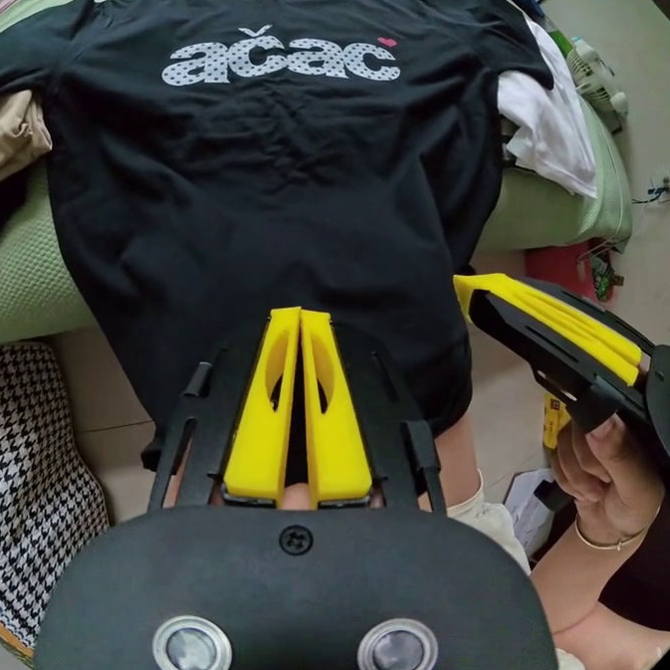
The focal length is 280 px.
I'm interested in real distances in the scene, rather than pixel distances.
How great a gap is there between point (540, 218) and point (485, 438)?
37.10 inches

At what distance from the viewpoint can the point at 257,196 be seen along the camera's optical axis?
26.2 centimetres

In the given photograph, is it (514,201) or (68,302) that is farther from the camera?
(514,201)

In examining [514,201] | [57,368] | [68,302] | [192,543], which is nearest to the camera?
[192,543]

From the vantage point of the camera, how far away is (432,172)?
1.052 feet

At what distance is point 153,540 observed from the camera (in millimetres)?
41

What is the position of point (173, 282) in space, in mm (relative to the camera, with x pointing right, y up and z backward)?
(-156, 52, -239)

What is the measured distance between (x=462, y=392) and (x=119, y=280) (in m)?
0.401

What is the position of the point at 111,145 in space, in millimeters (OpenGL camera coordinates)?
(-250, 219, -206)

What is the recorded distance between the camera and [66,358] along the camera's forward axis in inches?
22.94

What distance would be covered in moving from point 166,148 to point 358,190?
22.4 centimetres

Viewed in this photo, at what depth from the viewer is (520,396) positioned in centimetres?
113.3

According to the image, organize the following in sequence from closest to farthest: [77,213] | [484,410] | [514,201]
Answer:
[77,213] → [514,201] → [484,410]

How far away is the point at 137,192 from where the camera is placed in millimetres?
227

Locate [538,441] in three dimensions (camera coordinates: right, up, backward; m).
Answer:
(1.100, -0.563, -1.224)

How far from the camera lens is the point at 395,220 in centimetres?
29.2

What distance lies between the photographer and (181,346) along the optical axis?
24.6 cm

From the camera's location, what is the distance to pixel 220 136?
24.5 centimetres

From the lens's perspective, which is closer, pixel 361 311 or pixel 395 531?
pixel 395 531

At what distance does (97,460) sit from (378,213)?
1013 mm

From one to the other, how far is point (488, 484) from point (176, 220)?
58.57 inches

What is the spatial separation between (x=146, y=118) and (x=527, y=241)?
0.670 meters

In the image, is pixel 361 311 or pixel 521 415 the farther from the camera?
pixel 521 415
